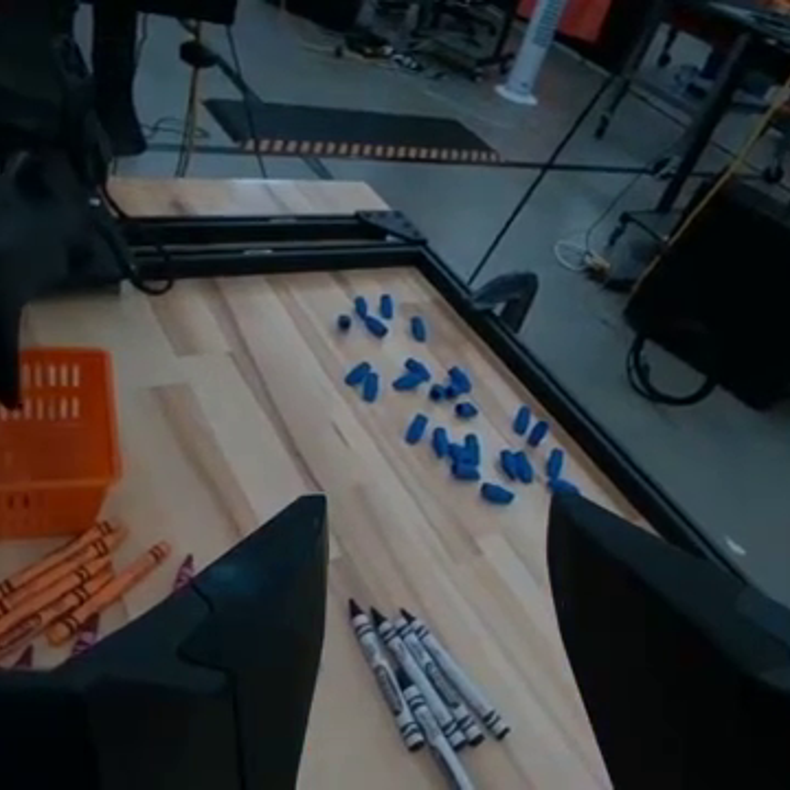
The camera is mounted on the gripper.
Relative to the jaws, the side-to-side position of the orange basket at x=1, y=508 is 8.0 inches left.
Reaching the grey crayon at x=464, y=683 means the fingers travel 1.6 inches right, 9.2 inches down and 8.8 inches forward.
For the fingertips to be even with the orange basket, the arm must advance 9.1 inches.
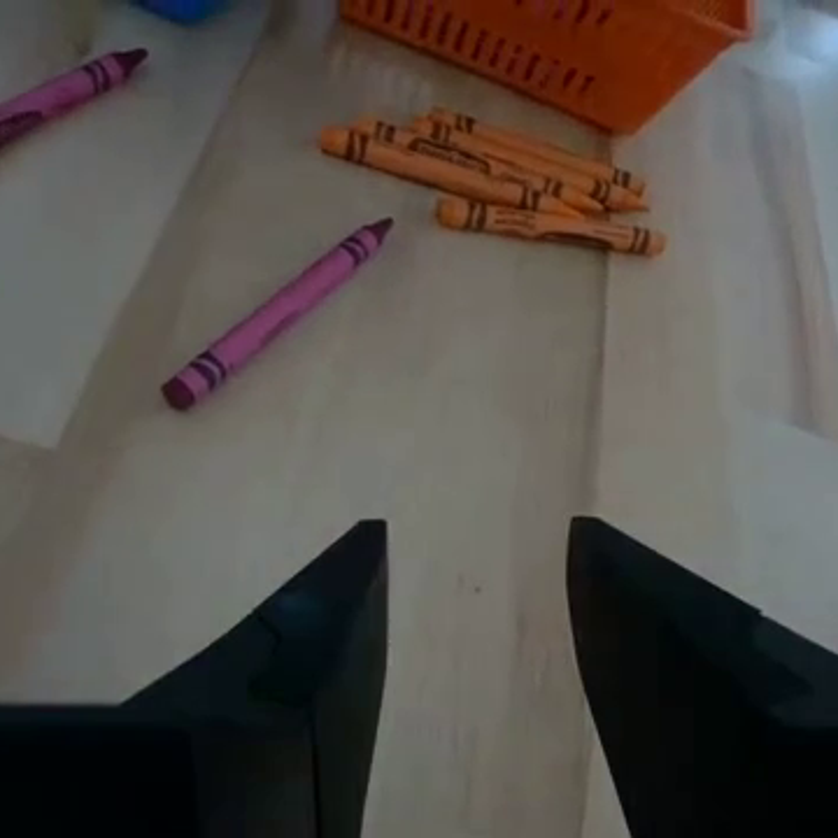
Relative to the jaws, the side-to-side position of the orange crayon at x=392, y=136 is 0.6 inches left.
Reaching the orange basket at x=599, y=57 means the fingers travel 2.3 inches right, 3.3 inches up and 8.0 inches forward.
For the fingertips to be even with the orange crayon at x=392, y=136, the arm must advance 6.9 inches.
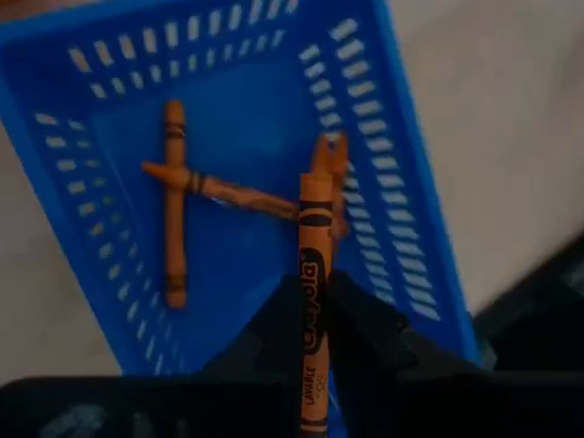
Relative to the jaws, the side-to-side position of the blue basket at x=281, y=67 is 0.4 inches left.
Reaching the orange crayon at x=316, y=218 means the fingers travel 0.1 inches left, 0.9 inches up and 0.1 inches back.
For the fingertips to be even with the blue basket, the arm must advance 3.4 inches.
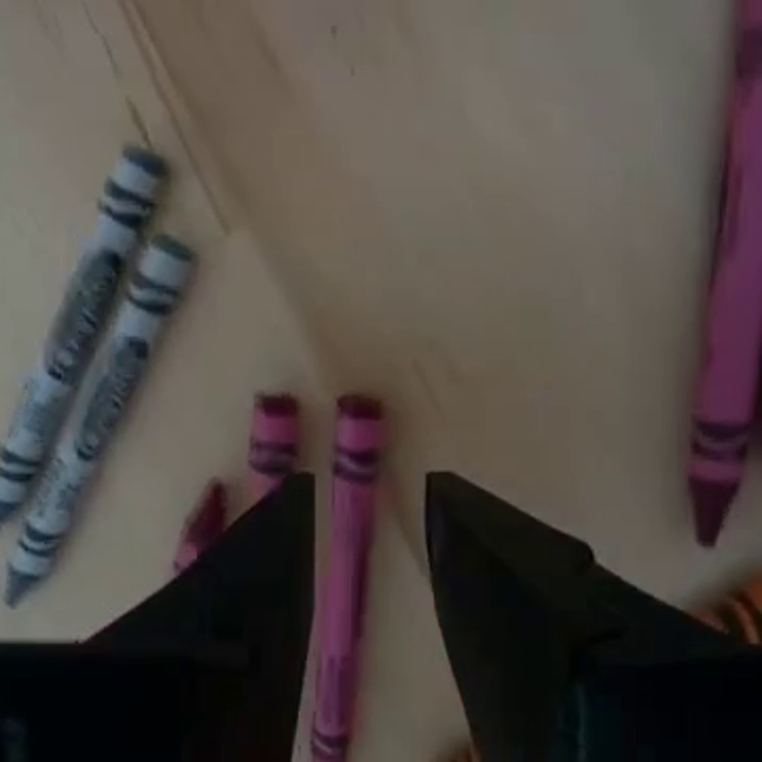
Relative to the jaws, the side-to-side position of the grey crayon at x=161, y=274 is 1.6 inches left.
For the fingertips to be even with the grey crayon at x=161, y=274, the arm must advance 1.3 inches.
